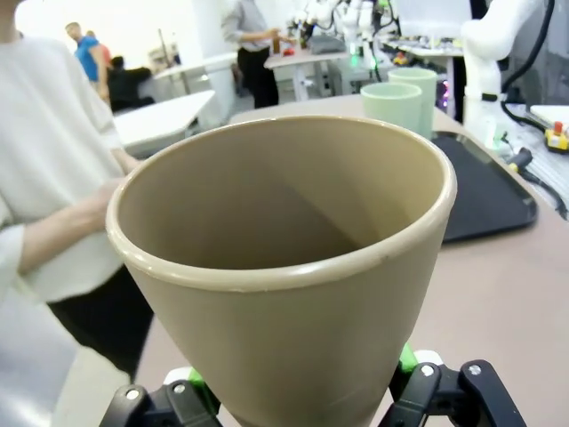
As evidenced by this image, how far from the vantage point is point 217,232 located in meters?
0.110

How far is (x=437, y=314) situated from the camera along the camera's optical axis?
0.301 m

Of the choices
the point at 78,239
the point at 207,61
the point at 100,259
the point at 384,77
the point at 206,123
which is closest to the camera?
the point at 78,239

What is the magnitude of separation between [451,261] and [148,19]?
4964 mm

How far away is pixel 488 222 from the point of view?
15.50 inches

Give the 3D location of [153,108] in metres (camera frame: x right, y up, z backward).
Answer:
(-0.657, 0.561, -1.490)

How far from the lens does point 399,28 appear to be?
81.84 inches

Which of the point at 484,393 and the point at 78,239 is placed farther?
the point at 78,239

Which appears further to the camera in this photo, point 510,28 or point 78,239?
point 510,28

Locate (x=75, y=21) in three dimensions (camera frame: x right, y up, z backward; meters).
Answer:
(-2.114, 2.003, -2.357)

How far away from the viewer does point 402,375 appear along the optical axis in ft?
0.314

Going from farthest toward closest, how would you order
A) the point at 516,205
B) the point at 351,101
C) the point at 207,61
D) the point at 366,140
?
the point at 207,61, the point at 351,101, the point at 516,205, the point at 366,140

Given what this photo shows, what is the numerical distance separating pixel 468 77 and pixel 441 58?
167.7 centimetres

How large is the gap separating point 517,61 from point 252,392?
4.418 meters

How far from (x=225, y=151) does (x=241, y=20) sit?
7.674 ft

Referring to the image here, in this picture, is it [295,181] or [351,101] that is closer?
[295,181]

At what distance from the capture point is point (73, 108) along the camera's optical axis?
494mm

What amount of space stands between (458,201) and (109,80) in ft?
12.885

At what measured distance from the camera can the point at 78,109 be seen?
0.510 meters

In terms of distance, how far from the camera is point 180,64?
11.980 ft

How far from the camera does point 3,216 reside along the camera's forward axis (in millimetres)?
361

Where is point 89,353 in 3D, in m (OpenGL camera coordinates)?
(-0.970, -0.675, -1.323)

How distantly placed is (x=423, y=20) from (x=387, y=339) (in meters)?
2.582
